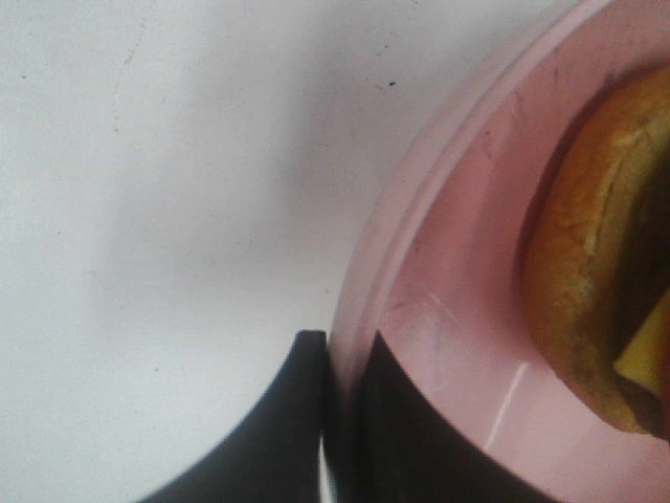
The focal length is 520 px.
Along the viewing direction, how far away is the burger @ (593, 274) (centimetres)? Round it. 12 centimetres
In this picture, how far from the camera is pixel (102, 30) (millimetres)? 162 millimetres
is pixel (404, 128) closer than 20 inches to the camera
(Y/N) Y
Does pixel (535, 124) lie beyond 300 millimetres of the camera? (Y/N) N
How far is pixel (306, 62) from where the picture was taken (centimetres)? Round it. 18 centimetres
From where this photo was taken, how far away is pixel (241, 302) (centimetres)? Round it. 20 centimetres
